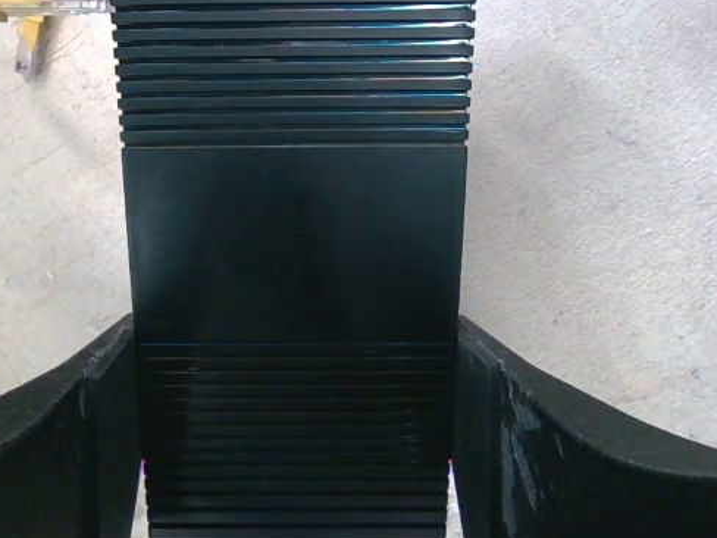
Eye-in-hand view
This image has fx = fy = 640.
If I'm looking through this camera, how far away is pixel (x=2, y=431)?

Roughly 0.087 m from the viewpoint.

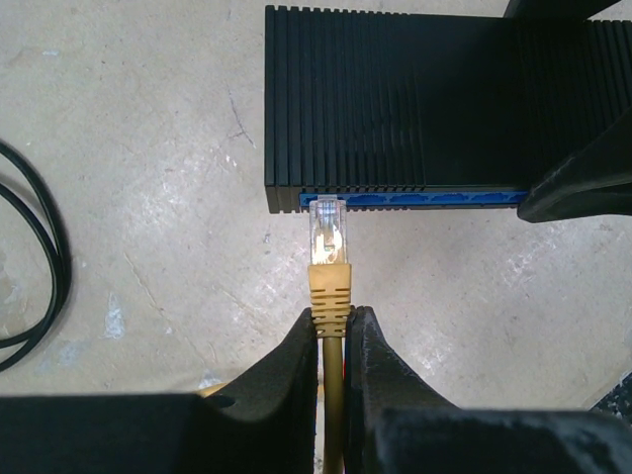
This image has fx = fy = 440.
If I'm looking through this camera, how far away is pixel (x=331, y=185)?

Roughly 0.135 m from the viewpoint.

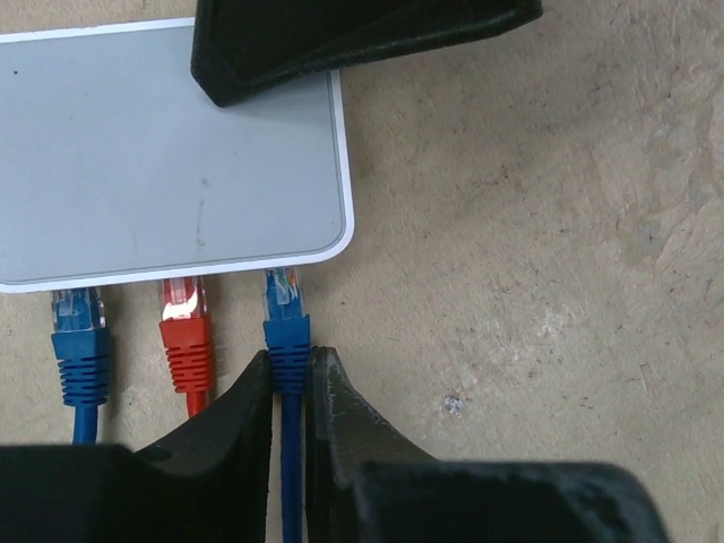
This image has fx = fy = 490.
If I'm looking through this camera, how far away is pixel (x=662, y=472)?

Roughly 0.163 m from the viewpoint.

